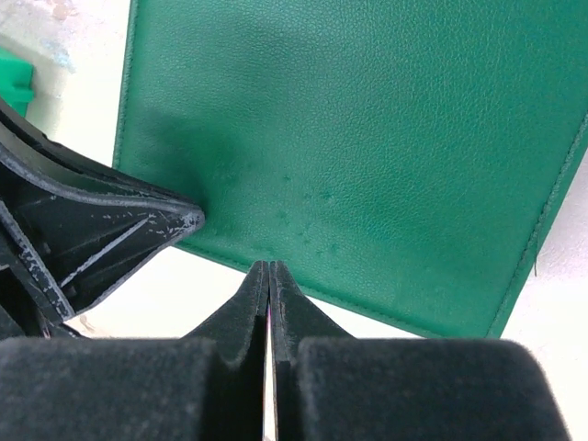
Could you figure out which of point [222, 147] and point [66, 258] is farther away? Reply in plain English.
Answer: Point [222, 147] is the farther one.
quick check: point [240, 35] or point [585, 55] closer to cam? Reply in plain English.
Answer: That would be point [585, 55].
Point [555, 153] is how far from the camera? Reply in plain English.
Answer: 17.0 cm or so.
